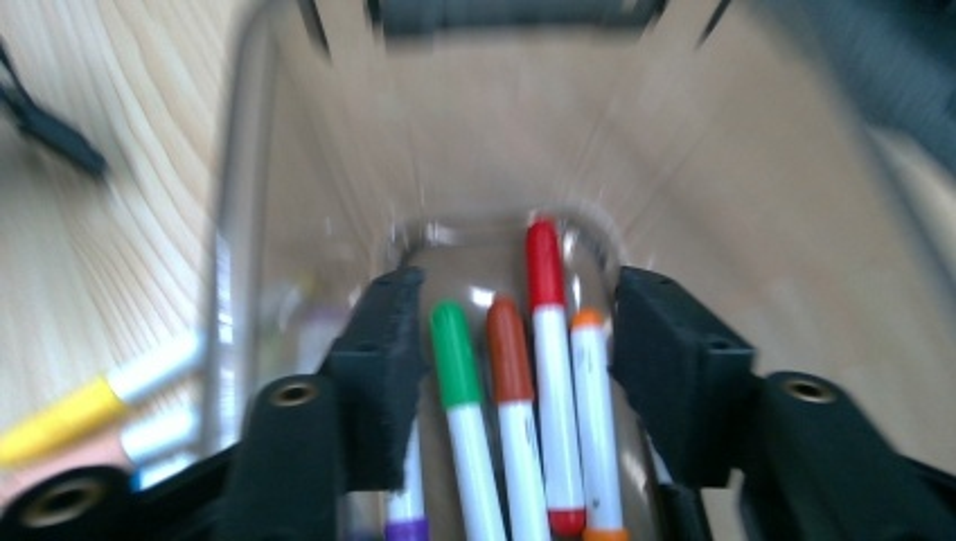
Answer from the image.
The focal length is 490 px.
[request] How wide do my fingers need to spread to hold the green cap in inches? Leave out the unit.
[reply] 0.6
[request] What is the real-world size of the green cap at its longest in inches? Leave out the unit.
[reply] 1.7
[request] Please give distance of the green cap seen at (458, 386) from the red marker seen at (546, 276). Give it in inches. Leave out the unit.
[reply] 2.5
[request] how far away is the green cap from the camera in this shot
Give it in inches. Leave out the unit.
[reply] 7.9
